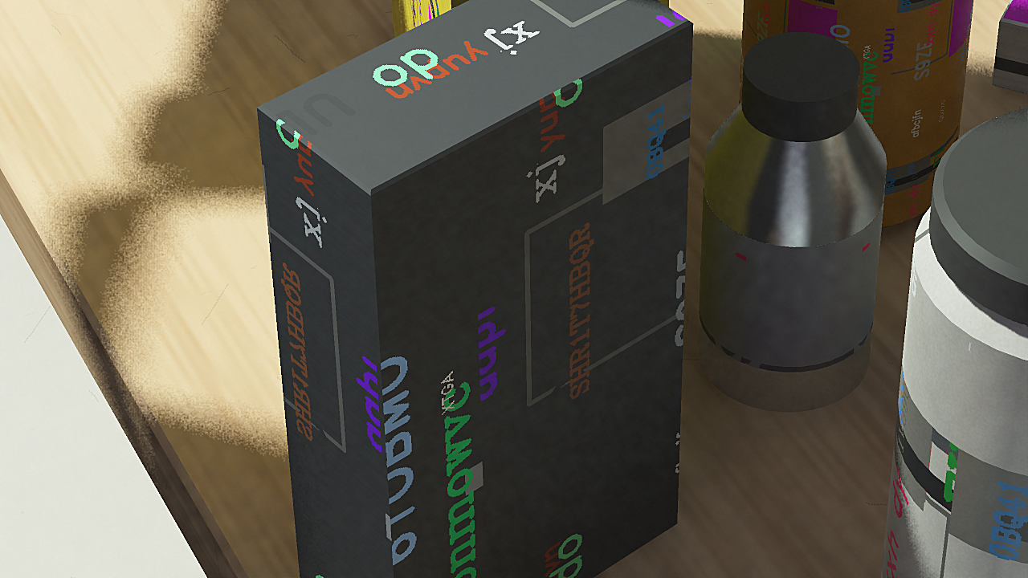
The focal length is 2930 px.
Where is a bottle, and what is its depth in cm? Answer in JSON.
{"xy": [791, 230], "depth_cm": 76.1}
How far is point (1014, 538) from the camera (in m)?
0.663
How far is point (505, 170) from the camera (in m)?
0.646
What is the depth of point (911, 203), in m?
0.851
